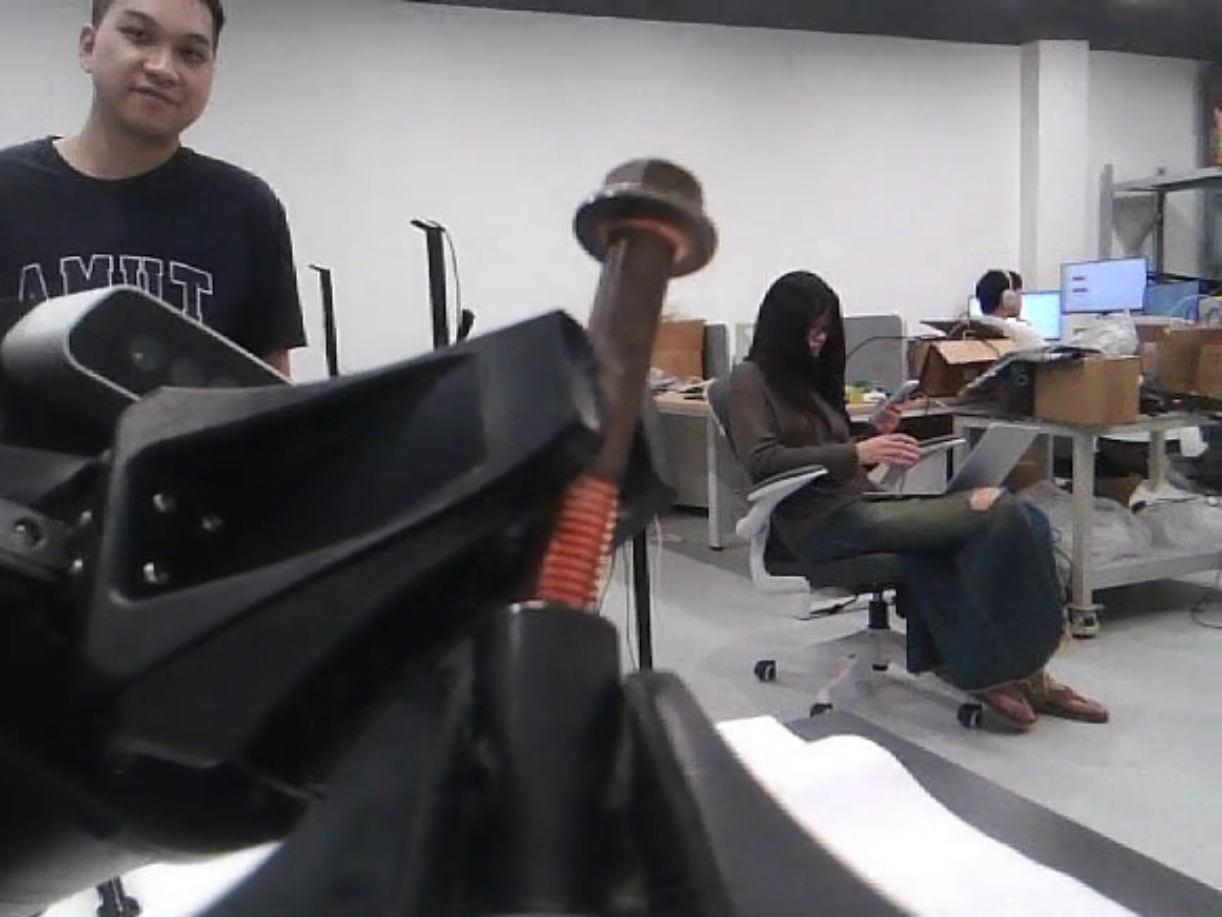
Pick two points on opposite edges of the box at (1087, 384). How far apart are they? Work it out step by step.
Actual span ≈ 21.3 cm
Opposite edges: (1087, 358), (1087, 425)
Apparent span = 425 - 358 = 67 px
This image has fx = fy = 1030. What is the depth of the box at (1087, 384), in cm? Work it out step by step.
Depth = focal length · actual span / apparent span = 1030 · 21.3 / 67 = 327.4 cm
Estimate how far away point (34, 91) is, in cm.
397.2
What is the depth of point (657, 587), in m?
4.273
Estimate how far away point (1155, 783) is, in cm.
232.5
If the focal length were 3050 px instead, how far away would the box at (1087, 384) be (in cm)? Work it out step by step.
Depth = focal length · actual span / apparent span = 3050 · 21.3 / 67 = 969.6 cm
